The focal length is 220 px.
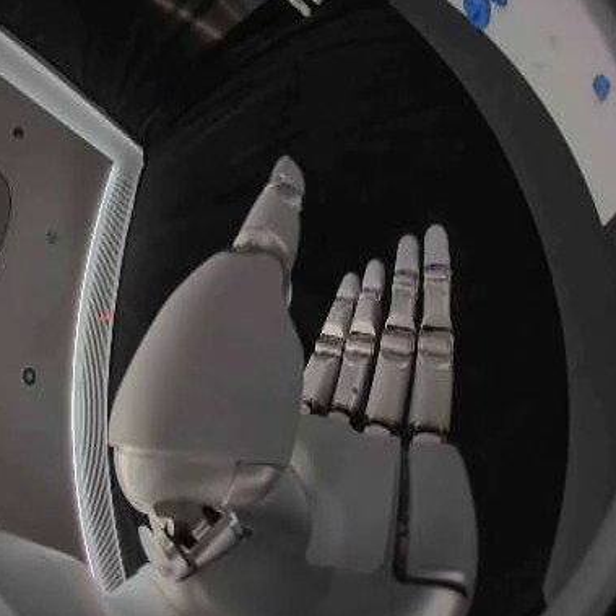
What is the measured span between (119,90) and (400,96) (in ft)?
5.099

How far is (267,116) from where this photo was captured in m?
0.750

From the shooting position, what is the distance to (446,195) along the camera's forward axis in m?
0.501

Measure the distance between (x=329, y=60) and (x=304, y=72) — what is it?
4.41 inches

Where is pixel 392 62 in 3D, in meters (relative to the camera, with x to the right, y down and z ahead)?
(0.339, -0.717, 0.592)

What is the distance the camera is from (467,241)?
1.542ft

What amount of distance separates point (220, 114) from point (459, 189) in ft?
3.455

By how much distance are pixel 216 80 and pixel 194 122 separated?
0.247 metres

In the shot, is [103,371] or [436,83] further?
[103,371]

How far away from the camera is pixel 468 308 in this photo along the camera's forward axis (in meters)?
0.455

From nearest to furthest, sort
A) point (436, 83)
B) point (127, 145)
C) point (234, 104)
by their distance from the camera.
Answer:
1. point (436, 83)
2. point (234, 104)
3. point (127, 145)

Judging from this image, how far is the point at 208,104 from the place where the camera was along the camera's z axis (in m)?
0.925

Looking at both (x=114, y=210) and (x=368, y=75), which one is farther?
(x=114, y=210)

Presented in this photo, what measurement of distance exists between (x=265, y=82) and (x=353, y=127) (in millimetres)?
530

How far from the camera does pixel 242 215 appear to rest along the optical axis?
0.704 m

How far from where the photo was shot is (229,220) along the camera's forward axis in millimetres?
724

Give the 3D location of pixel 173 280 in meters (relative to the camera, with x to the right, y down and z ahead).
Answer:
(-0.541, -0.083, 0.784)

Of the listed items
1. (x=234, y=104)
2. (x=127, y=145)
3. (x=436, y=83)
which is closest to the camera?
(x=436, y=83)

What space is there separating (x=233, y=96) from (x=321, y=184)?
714 mm

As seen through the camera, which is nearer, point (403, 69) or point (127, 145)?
point (403, 69)

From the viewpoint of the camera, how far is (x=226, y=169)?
30.52 inches

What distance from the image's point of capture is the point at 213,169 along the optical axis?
2.633 ft

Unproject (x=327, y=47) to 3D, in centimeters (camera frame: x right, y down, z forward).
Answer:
(11.4, -90.9, 70.7)
